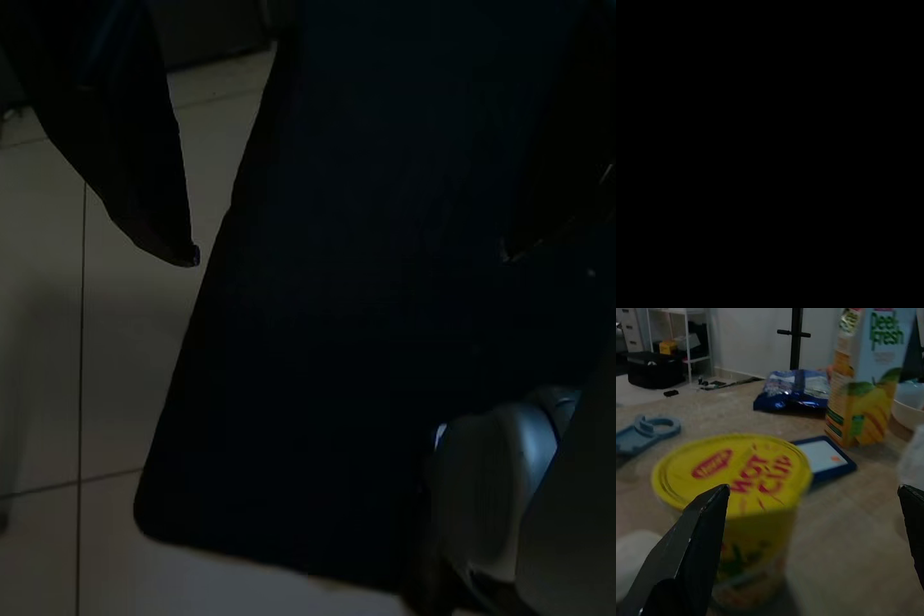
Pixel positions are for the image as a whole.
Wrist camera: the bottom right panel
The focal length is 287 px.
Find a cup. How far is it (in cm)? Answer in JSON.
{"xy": [736, 525], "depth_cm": 14.3}
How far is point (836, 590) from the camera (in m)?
0.226
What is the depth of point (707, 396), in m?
0.573
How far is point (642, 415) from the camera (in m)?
0.438
